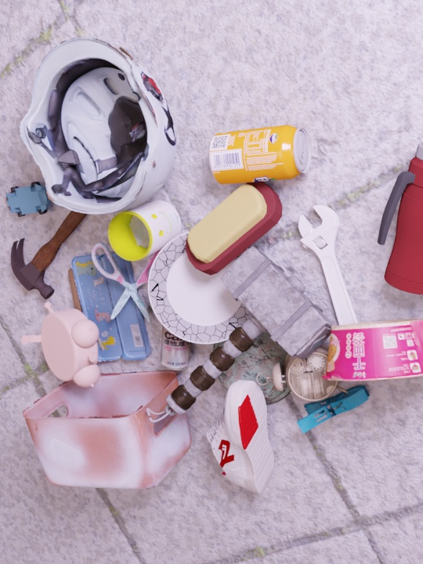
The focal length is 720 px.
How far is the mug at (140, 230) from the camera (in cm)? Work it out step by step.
Edge pixels: (109, 242), (180, 217)
Physical size across the view ≈ 12.6 cm
Apparent size = √((180 − 109)² + (242 − 217)²) = 75 px
Distance = focal length × physical size ÷ apparent size = 720 × 12.6 ÷ 75 = 121.0 cm
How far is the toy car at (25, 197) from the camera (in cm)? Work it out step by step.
Edge pixels: (7, 205), (47, 195)
Physical size across the view ≈ 7.6 cm
Apparent size = √((47 − 7)² + (205 − 195)²) = 41 px
Distance = focal length × physical size ÷ apparent size = 720 × 7.6 ÷ 41 = 133.5 cm
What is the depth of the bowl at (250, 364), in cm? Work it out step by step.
Edge pixels: (226, 388), (273, 341)
Physical size across the view ≈ 11.4 cm
Apparent size = √((273 − 226)² + (388 − 341)²) = 66 px
Distance = focal length × physical size ÷ apparent size = 720 × 11.4 ÷ 66 = 124.4 cm
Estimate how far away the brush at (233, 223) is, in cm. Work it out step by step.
Edge pixels: (190, 263), (273, 190)
Physical size across the view ≈ 17.2 cm
Apparent size = √((273 − 190)² + (263 − 190)²) = 111 px
Distance = focal length × physical size ÷ apparent size = 720 × 17.2 ÷ 111 = 111.6 cm
